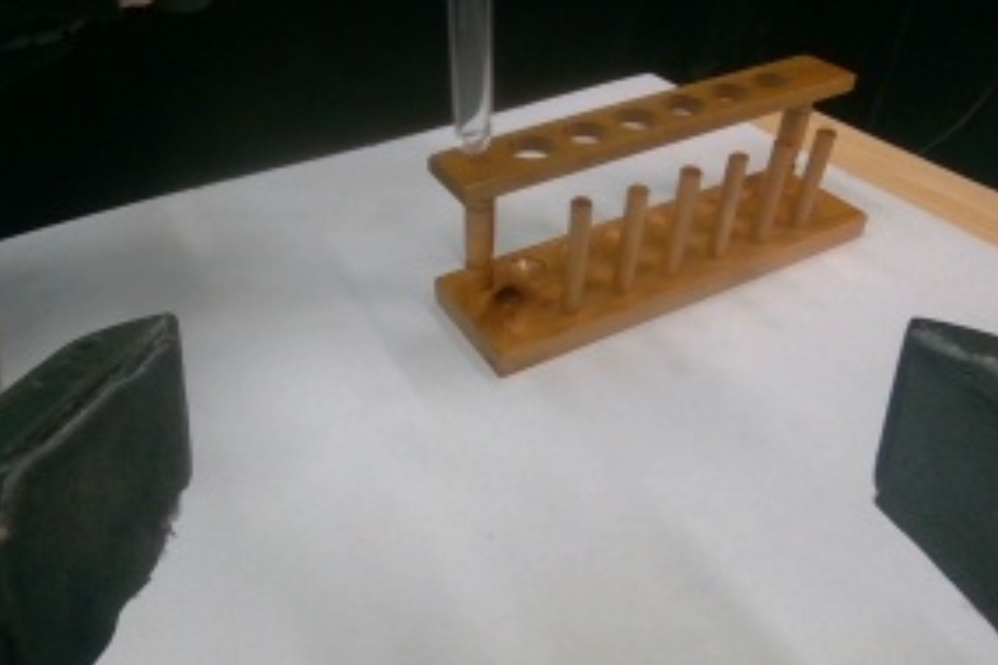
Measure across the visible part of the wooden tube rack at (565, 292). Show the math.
Physical size ≈ 19.4 cm
Edge pixels: (465, 265), (823, 165)
Apparent size = √((823 - 465)² + (265 - 165)²) = 372 px
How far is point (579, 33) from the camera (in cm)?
146.4
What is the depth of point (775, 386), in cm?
34.2
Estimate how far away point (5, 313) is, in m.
0.41
